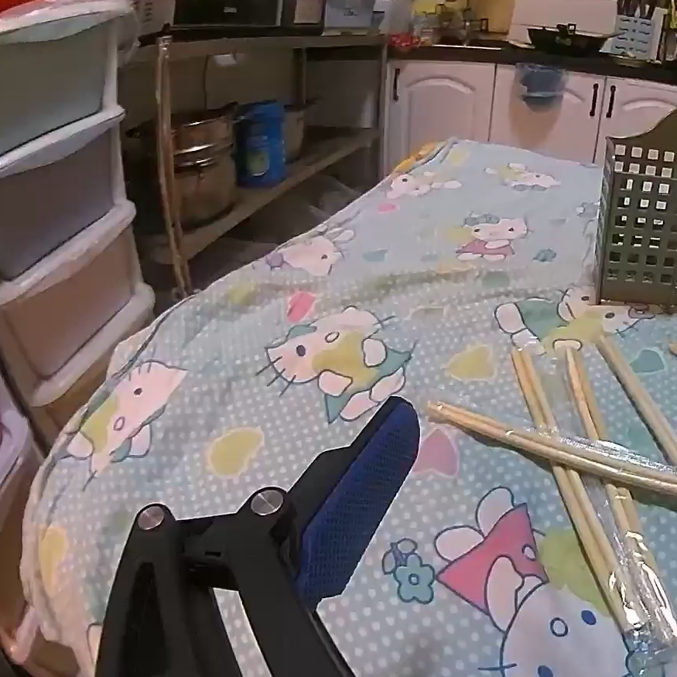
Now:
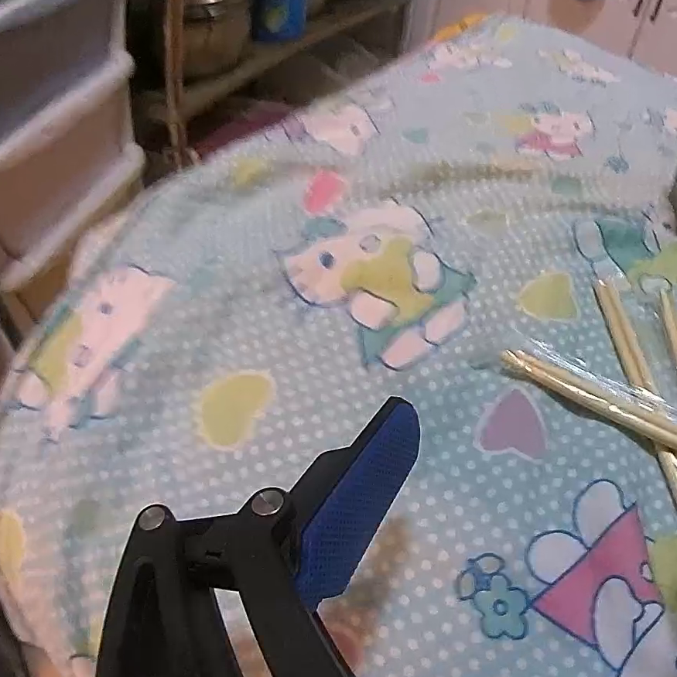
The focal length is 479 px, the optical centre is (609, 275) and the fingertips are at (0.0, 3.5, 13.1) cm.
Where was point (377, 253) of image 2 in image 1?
[338, 343]
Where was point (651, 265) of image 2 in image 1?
[565, 331]
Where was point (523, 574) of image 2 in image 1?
[431, 554]
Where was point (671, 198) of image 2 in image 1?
[592, 275]
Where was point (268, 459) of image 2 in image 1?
[258, 484]
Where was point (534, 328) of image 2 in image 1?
[457, 387]
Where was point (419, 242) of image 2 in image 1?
[370, 333]
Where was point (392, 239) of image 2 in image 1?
[349, 333]
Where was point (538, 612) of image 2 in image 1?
[441, 583]
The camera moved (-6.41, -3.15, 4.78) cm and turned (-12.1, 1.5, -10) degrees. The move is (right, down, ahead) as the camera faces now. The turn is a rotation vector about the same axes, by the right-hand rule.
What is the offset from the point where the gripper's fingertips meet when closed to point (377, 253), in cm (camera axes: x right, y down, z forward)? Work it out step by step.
In image 1: (338, 343)
Lens distortion: too large to triangulate
Estimated depth ≈ 20.5 cm
Right of the camera ≈ -10.9 cm
Down from the camera ≈ -1.0 cm
Offset = (right, down, depth) − fingertips = (-10.9, -1.0, 20.5) − (0.0, 3.5, 13.1) = (-10.9, -4.5, 7.4) cm
Between the fingers? no
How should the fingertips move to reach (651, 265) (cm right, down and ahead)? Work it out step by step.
In image 1: (565, 331)
Lens distortion: small
Corrected for the turn = (565, 331) rotated by (12.1, -1.5, 10) degrees = (552, 220)
Shift in x = 552 − 651 = -99 px
Pixels from centre = 552 − 609 = -57 px
Depth = (focal length × move right − pixels from centre × move ahead) / shift = (479 × (-6.41) − (-57) × 4.78) / (-99) = (-3070.39 − (-272.46)) / (-99) = -2797.93 / (-99) = 28.3 cm
Right of the camera = (x − centre x) × depth / focal length = (651 − 609) × 28.3 / 479 = 2.5 cm
Down from the camera = (y − centre y) × depth / focal length = (265 − 275) × 28.3 / 479 = -0.6 cm
Offset = (right, down, depth) − fingertips = (2.5, -0.6, 28.3) − (0.0, 3.5, 13.1) = (2.5, -4.1, 15.2) cm
Between the fingers? no
